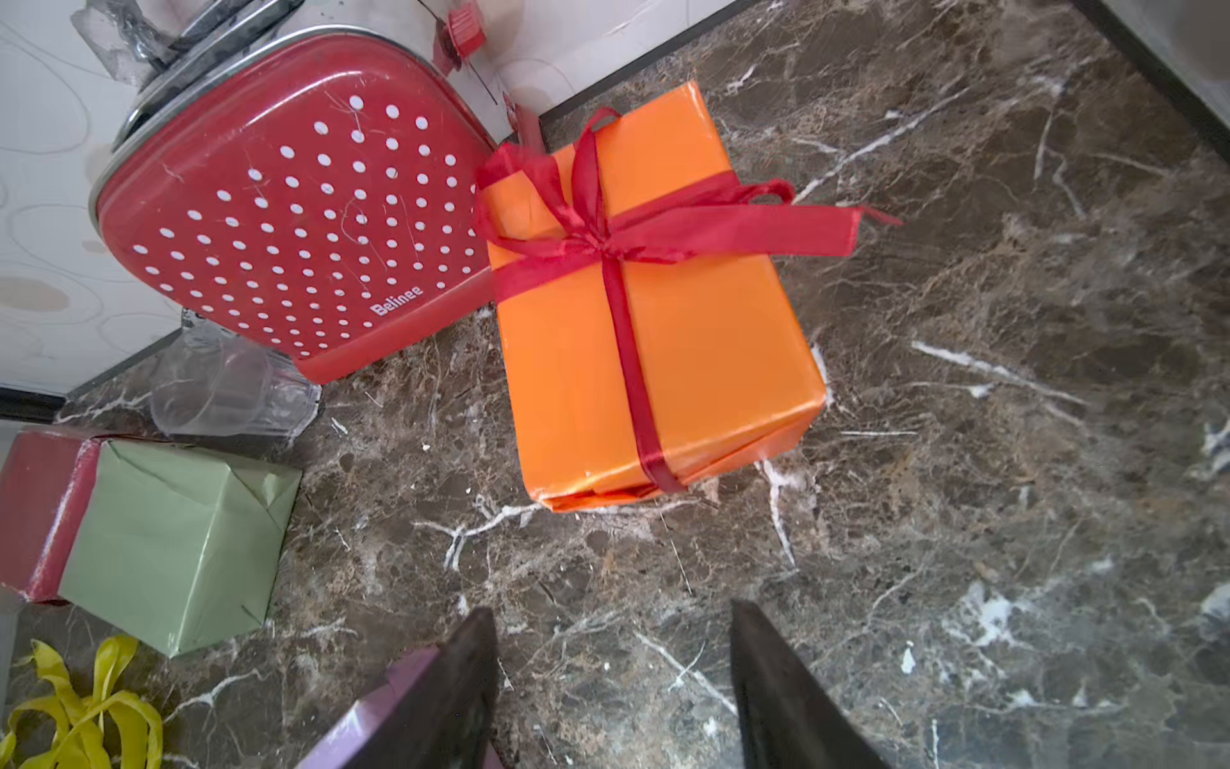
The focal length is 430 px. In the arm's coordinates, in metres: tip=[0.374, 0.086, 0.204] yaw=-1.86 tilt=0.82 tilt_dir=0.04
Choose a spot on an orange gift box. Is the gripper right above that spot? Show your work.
Orange gift box: pixel (699, 347)
Going straight down, the gripper lands at: (716, 561)
Error right in the image: about 0.012 m (as if seen from straight overhead; perspective puts the point's pixel left of the landing spot)
Error up in the image: about 0.090 m
Image right, in the arm's axes = (cos(yaw), sin(yaw)) = (cos(-1.86), sin(-1.86)) = (-0.285, -0.958)
Image up, in the arm's axes = (-sin(yaw), cos(yaw)) = (0.958, -0.285)
Move = error right * image right + error up * image up = 0.012 * (-0.285, -0.958) + 0.090 * (0.958, -0.285) = (0.083, -0.037) m
New position = tip + move = (0.374, 0.086) + (0.083, -0.037) = (0.457, 0.049) m
Distance to move = sqrt(0.083^2 + (-0.037)^2) = 0.091 m
Lined up (within 0.02 m)? 0.091 >= 0.02, so no
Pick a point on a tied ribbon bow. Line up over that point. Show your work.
Tied ribbon bow: pixel (599, 233)
Going straight down, the gripper lands at: (716, 561)
Error right in the image: about -0.033 m
Error up in the image: about 0.150 m
Image right, in the arm's axes = (cos(yaw), sin(yaw)) = (cos(-1.86), sin(-1.86)) = (-0.285, -0.958)
Image up, in the arm's axes = (-sin(yaw), cos(yaw)) = (0.958, -0.285)
Move = error right * image right + error up * image up = -0.033 * (-0.285, -0.958) + 0.150 * (0.958, -0.285) = (0.153, -0.011) m
New position = tip + move = (0.374, 0.086) + (0.153, -0.011) = (0.527, 0.075) m
Distance to move = sqrt(0.153^2 + (-0.011)^2) = 0.153 m
Lined up already (within 0.02 m)? 0.153 >= 0.02, so no
